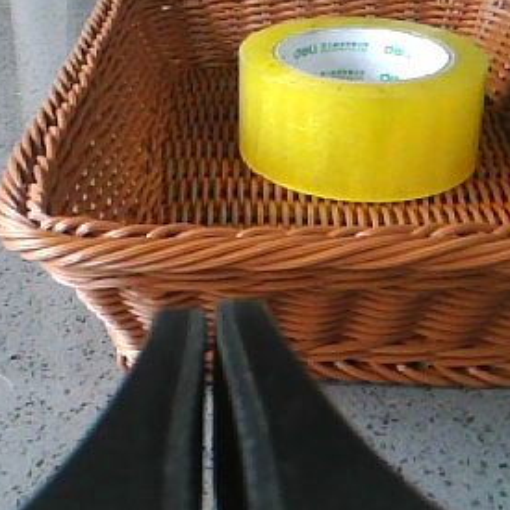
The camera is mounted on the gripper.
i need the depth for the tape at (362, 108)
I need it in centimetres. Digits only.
36.9
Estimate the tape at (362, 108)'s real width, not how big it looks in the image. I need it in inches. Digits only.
4.2
